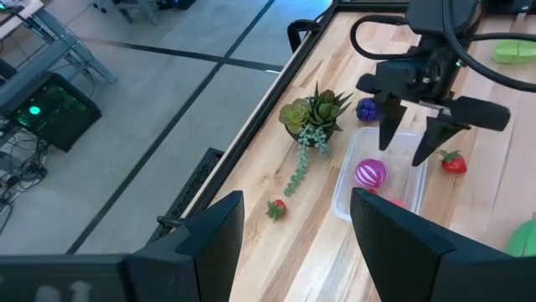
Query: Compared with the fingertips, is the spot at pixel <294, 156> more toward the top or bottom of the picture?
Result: top
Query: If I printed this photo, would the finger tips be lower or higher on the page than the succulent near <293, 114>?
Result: lower
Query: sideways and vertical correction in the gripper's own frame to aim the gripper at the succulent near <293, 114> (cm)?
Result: right 3.1 centimeters; down 5.1 centimeters
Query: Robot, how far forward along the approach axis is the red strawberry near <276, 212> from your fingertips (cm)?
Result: approx. 31.8 centimeters
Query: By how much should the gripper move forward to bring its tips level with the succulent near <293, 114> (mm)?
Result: approx. 414 millimeters
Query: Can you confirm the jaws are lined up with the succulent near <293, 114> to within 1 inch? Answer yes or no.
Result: no
